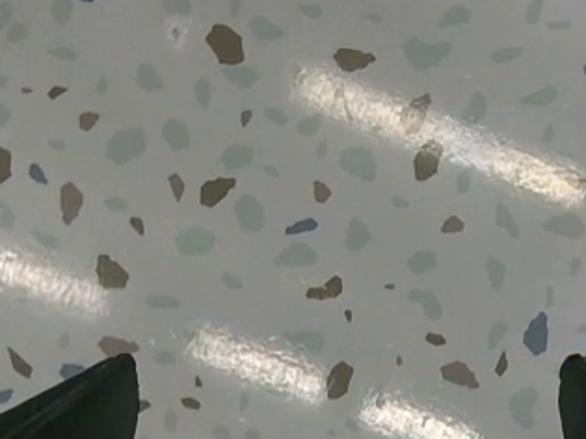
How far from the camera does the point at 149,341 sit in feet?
1.245

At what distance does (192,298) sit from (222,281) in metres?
0.018

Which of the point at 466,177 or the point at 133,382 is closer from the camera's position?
the point at 133,382

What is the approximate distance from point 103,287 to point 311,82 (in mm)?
147

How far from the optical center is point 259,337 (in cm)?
37.3

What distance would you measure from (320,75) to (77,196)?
13.6cm

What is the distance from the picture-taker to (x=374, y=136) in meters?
0.361

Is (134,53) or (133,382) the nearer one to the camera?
(133,382)

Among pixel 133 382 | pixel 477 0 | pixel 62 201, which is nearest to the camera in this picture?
pixel 133 382

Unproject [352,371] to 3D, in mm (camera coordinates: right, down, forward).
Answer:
(31, 78, 369)

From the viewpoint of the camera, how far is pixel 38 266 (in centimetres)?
38.4

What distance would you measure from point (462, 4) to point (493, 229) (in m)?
0.109

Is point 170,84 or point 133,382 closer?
point 133,382

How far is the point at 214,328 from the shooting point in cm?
37.5

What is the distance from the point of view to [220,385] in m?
0.377

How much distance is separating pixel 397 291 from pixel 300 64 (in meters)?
0.121

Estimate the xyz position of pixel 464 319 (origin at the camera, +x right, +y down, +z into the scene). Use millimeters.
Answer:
(86, 50, 361)

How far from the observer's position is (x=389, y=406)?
36.8 cm

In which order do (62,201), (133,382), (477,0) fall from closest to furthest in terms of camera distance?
(133,382) < (477,0) < (62,201)

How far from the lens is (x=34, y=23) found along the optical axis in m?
0.377

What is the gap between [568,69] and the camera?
0.349m

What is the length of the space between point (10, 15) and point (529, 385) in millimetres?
317

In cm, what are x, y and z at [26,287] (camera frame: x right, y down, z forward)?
(-13.6, 3.5, 38.5)
